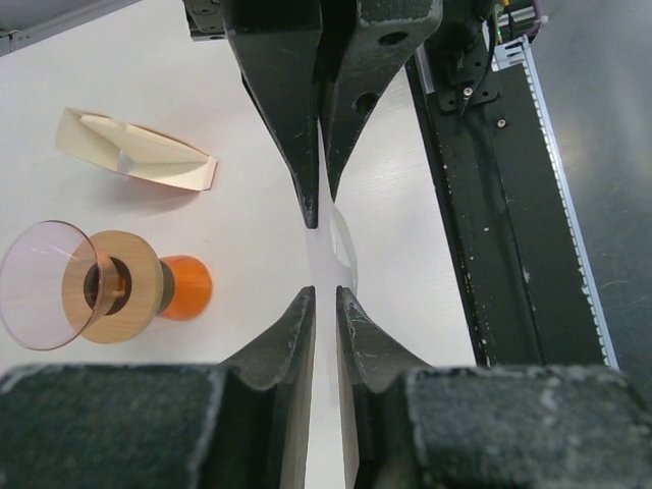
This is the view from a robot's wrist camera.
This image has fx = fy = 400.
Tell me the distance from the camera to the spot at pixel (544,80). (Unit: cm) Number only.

47.0

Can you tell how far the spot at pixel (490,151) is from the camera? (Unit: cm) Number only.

47.4

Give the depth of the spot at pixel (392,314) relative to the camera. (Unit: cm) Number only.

48.1

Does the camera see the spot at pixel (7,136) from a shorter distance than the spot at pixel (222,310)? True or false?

False.

